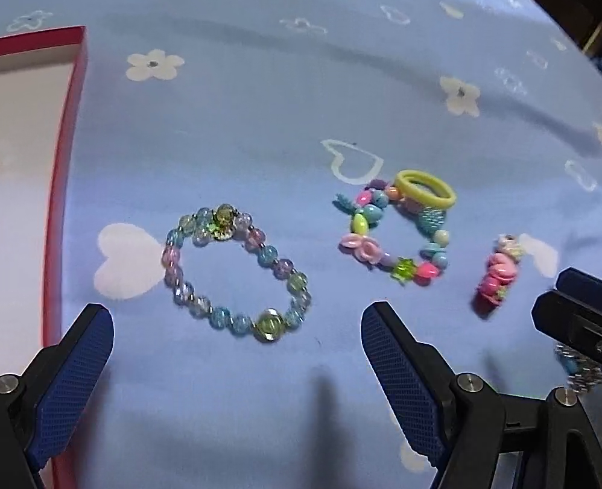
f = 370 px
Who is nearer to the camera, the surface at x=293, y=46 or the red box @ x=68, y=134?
The red box @ x=68, y=134.
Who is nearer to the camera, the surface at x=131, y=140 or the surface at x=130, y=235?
The surface at x=130, y=235.
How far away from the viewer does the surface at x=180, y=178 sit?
About 18.1 cm.
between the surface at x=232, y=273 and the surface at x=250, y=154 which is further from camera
The surface at x=250, y=154.
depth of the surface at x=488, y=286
About 18.0 cm.
